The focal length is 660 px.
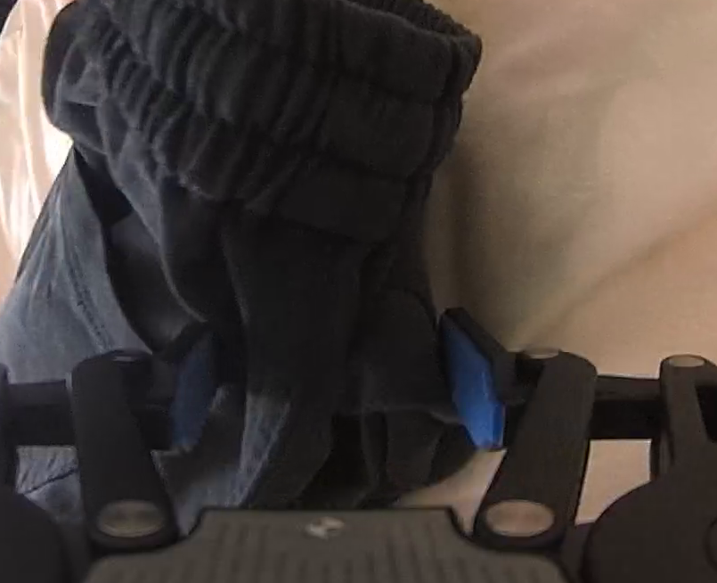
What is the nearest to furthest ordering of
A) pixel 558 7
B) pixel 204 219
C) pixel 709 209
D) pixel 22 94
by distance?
pixel 204 219 → pixel 709 209 → pixel 558 7 → pixel 22 94

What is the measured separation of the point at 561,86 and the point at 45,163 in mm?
430

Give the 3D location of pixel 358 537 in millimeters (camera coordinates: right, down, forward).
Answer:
(0, 23, 60)

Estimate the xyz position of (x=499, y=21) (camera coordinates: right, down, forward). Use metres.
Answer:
(0.042, -0.078, 0.181)

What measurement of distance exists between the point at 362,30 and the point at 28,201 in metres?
0.469

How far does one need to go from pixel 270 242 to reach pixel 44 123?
46.3 cm

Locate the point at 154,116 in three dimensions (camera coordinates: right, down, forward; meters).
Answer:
(-0.034, -0.028, 0.103)

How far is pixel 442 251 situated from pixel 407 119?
0.084 metres

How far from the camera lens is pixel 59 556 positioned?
5.4 cm

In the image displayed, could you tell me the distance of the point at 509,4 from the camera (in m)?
0.179

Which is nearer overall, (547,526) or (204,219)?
(547,526)

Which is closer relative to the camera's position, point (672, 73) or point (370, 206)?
point (370, 206)

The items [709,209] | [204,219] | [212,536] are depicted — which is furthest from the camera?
[709,209]

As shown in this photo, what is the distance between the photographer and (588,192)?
15.7 centimetres

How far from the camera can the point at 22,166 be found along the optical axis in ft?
1.656

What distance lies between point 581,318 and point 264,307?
81mm

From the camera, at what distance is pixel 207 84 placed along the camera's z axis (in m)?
0.099

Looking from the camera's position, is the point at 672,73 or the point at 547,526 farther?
the point at 672,73

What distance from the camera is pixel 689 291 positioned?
0.449ft

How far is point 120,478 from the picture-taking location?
0.224 feet

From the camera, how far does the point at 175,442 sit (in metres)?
0.098

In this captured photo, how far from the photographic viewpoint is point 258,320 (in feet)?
0.377

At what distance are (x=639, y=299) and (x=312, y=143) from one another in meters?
0.088
